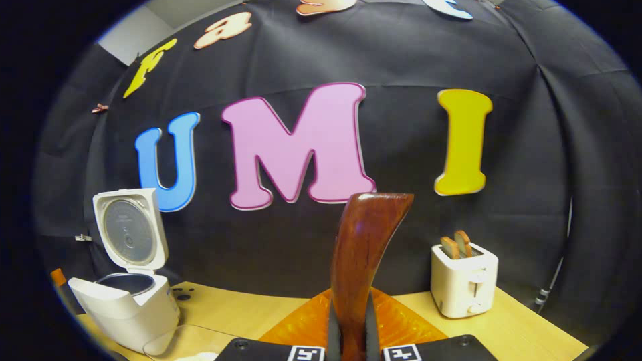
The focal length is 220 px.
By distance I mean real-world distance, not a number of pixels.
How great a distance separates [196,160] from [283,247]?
1.220 feet

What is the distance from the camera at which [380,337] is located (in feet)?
0.224

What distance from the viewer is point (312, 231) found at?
52.3 cm

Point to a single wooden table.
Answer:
(517, 337)

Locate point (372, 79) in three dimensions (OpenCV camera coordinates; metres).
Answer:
(0.116, -0.283, 0.464)

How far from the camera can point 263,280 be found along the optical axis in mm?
582

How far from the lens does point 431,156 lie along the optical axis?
0.455 m

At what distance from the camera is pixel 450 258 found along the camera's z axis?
40.2 centimetres

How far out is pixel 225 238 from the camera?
0.564m

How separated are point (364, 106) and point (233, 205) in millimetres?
436

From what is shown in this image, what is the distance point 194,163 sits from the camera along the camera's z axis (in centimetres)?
54.0

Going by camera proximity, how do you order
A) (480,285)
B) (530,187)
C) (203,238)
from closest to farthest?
(480,285)
(530,187)
(203,238)

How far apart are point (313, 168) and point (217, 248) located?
41.0cm

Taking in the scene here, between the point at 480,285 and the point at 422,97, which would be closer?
the point at 480,285

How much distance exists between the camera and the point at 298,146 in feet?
1.620

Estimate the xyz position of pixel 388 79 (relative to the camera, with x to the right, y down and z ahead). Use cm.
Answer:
(15.5, -28.5, 45.7)

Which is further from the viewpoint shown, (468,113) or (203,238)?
(203,238)

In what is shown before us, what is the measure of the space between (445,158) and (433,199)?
0.386ft
